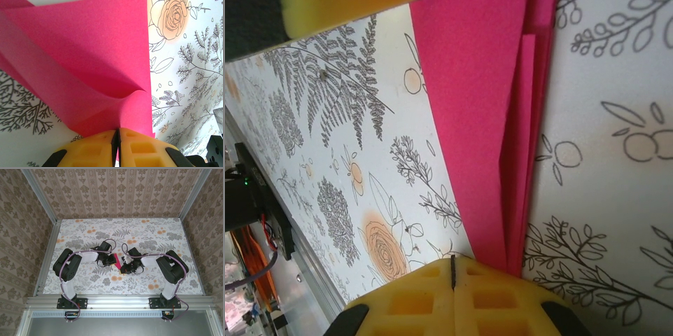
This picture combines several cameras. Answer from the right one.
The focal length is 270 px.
Operator: left/right distance from the fingertips to the layered paper at x=476, y=105
In cm, please. Use a full sentence.
Robot: Seen from the wrist camera, the layered paper at x=476, y=105 is offset from the fingertips by 0.5 cm right.
Operator: Seen from my wrist camera, is the layered paper at x=476, y=105 above or below my line, and how far? In cm, please. Use a full sentence.
Robot: In the eye-in-hand camera, the up/down gap between the gripper's aim and the layered paper at x=476, y=105 is 5.7 cm up.
Operator: Camera-to-layered paper at x=476, y=105 range? In cm, please. Use a full sentence.
Robot: In this image, the depth of the layered paper at x=476, y=105 is roughly 6.6 cm.
